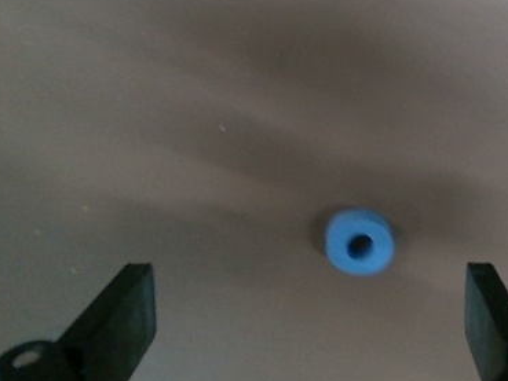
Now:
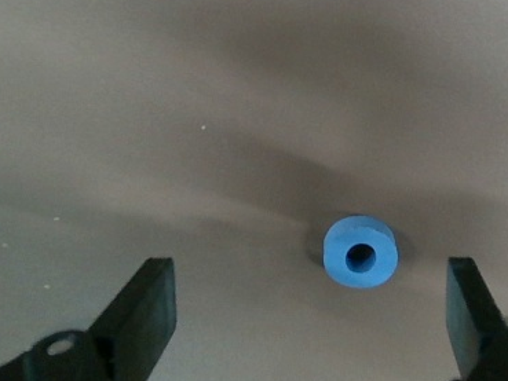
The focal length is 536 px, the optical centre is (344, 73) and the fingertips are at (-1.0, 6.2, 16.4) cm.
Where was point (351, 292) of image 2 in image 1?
[352, 278]
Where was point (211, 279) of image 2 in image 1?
[219, 266]
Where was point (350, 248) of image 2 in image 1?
[350, 238]
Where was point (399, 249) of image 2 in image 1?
[395, 239]
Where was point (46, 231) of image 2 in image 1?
[73, 220]
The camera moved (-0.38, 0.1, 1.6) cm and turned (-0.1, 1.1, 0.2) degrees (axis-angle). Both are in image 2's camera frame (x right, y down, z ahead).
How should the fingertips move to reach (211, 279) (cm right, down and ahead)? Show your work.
Match in image 1: (219, 266)
Lens distortion: small
Without the rotation = (219, 266) rotated by (0.1, -1.1, -0.2) degrees = (209, 266)
Disparity in y = 266 − 279 = -13 px
Pixels from centre = 266 − 73 = 193 px
Depth = (focal length × move down − pixels from centre × move ahead) ÷ disparity = (536 × 0.1 − 193 × 1.6) ÷ (-13) = (53.6 − 308.8) ÷ (-13) = -255.2 ÷ (-13) = 19.6 cm
Right of the camera = (x − centre x) × depth ÷ focal length = (211 − 344) × 19.6 ÷ 536 = -4.9 cm
Down from the camera = (y − centre y) × depth ÷ focal length = (279 − 73) × 19.6 ÷ 536 = 7.5 cm
From the fingertips = (right, down, depth) − fingertips = (-4.9, 7.5, 19.6) − (-1.0, 6.2, 16.4) = (-3.9, 1.3, 3.2) cm
Would the fingertips close on that exact spot? no
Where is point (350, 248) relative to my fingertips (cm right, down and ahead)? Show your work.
Match in image 1: (350, 238)
Lens distortion: small
Without the rotation = (350, 238) rotated by (0.1, -1.1, -0.2) degrees = (340, 237)
Disparity in y = 237 − 248 = -11 px
Pixels from centre = 237 − 73 = 164 px
Depth = (focal length × move down − pixels from centre × move ahead) ÷ disparity = (536 × 0.1 − 164 × 1.6) ÷ (-11) = (53.6 − 262.4) ÷ (-11) = -208.8 ÷ (-11) = 19.0 cm
Right of the camera = (x − centre x) × depth ÷ focal length = (350 − 344) × 19.0 ÷ 536 = 0.2 cm
Down from the camera = (y − centre y) × depth ÷ focal length = (248 − 73) × 19.0 ÷ 536 = 6.2 cm
From the fingertips = (right, down, depth) − fingertips = (0.2, 6.2, 19.0) − (-1.0, 6.2, 16.4) = (1.2, 0.0, 2.6) cm
Would the fingertips close on that exact spot? no
